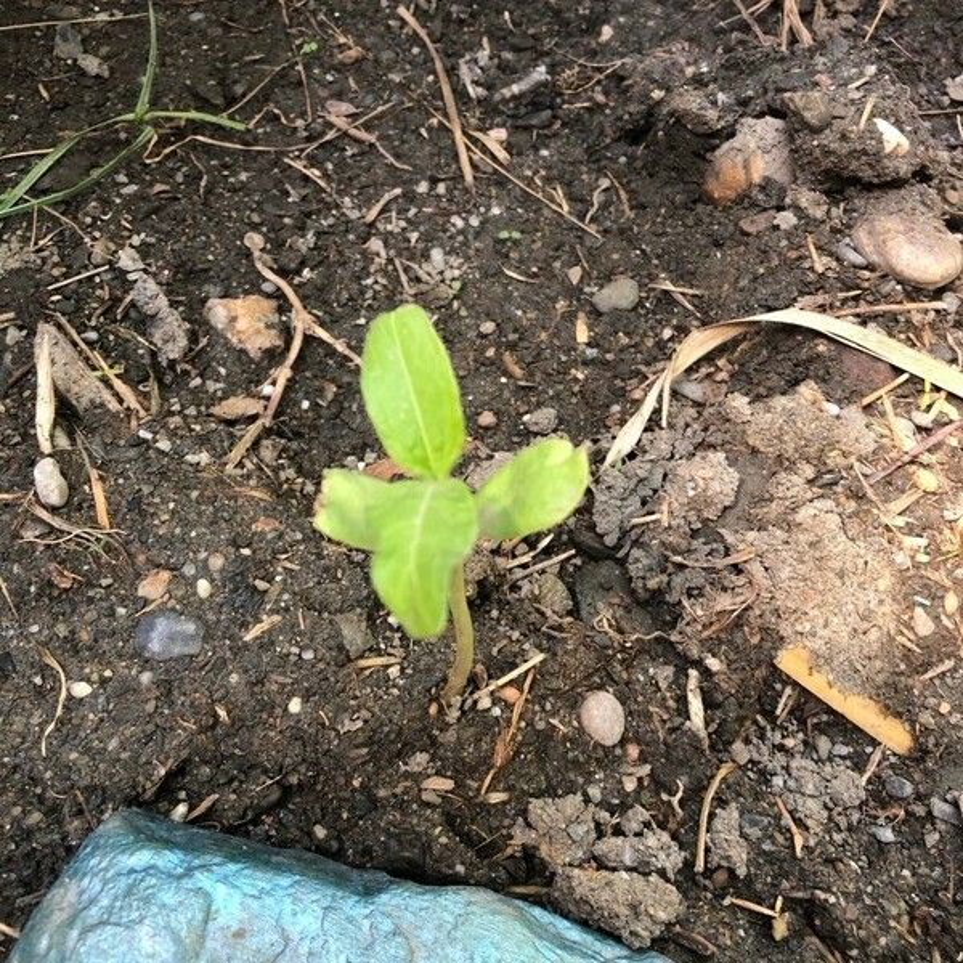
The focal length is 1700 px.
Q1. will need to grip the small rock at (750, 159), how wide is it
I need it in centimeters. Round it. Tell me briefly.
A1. Looks like 2 cm.

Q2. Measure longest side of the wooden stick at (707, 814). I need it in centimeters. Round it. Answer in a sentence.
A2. It comes to about 3 cm.

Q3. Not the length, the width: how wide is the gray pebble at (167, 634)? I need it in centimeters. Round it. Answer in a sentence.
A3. My estimate is 2 cm.

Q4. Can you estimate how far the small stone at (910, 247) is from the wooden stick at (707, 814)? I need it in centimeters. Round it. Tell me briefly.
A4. approx 17 cm

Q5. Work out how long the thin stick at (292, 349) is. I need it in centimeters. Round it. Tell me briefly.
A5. Looks like 6 cm.

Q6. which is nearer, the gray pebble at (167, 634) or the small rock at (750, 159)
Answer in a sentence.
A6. The gray pebble is closest.

